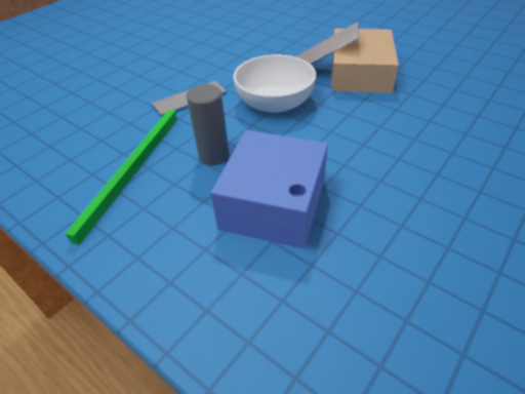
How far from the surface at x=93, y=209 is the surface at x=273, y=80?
12.4 in
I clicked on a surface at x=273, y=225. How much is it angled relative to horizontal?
90 degrees
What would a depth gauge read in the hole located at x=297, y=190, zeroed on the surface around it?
0.5 in
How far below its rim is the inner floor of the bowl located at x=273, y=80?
1.4 in
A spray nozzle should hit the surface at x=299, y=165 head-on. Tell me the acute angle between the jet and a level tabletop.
90 degrees
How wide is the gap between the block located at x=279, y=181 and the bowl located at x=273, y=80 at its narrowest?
3.5 in
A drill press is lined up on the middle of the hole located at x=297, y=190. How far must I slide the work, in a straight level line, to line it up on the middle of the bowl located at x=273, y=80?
9.2 in
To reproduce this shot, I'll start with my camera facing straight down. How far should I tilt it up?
44 degrees
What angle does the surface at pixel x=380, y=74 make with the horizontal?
90 degrees
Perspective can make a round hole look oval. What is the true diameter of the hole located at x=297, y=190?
0.6 in
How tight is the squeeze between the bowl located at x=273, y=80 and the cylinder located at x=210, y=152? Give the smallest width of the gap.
2.6 in
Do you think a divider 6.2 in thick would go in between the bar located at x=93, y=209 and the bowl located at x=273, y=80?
no
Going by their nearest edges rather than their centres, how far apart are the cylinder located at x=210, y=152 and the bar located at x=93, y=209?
2.3 in
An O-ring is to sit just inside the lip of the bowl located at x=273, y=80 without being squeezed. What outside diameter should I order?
4.1 in
